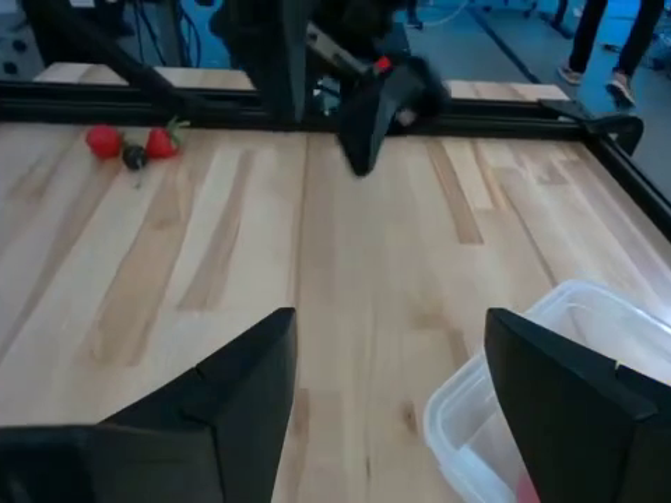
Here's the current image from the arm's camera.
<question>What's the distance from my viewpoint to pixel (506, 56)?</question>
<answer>about 127.1in</answer>
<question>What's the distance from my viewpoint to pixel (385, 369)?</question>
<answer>about 11.9in</answer>
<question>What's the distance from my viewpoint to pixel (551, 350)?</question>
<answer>about 3.1in</answer>
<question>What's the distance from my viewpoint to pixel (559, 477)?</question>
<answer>about 3.0in</answer>
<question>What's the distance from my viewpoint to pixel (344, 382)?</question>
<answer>about 11.6in</answer>
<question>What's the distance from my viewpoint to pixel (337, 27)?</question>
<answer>about 10.1in</answer>
